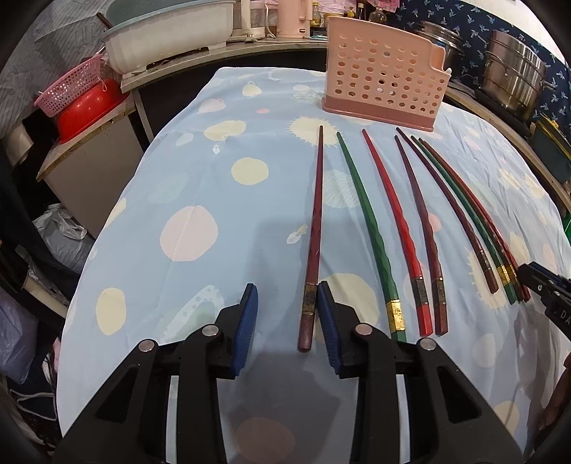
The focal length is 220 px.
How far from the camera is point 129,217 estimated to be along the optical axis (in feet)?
0.524

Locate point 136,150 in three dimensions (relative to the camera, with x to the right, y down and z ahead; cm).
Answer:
(-43.2, -23.5, 49.5)

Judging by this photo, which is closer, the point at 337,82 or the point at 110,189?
the point at 337,82

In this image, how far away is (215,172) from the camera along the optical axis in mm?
191

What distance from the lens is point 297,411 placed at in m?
0.085

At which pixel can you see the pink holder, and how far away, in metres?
(384, 77), 0.218 metres

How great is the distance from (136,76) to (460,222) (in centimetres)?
70.4

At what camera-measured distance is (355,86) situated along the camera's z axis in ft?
0.797

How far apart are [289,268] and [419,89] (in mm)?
302

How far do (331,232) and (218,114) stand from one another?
0.239 meters

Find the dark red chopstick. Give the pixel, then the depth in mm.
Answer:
(314,232), 155 mm

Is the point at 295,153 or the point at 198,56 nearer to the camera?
the point at 295,153

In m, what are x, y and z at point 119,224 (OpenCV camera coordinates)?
(-0.149, -0.006, 0.155)

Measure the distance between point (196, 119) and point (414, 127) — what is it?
32.1 cm

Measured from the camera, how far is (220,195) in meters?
0.174

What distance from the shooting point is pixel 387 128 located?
0.255 m

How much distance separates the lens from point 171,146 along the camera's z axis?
8.76 inches

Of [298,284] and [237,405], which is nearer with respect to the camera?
[237,405]

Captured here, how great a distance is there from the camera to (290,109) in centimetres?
27.6
